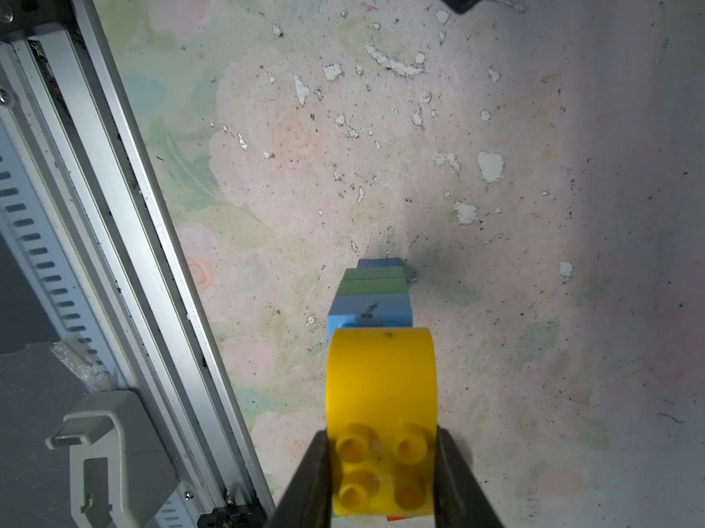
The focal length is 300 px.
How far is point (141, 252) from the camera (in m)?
0.24
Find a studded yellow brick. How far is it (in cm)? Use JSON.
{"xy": [381, 361], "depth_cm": 8.6}
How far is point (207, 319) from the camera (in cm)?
25.8
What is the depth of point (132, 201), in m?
0.23
